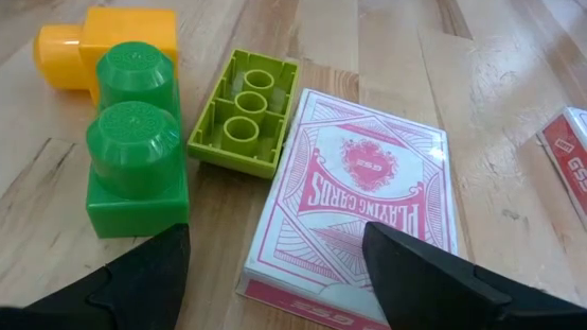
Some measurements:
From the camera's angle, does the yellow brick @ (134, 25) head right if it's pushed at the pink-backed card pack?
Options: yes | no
yes
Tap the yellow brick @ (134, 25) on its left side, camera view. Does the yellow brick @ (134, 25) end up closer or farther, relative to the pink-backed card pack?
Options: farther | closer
closer
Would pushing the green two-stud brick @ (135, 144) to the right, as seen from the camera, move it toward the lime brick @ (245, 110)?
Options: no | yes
yes
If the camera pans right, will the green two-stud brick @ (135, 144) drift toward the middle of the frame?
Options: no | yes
no
